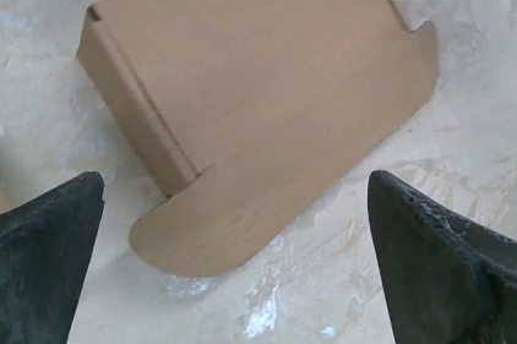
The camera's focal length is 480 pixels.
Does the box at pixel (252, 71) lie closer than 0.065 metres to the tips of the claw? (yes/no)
No
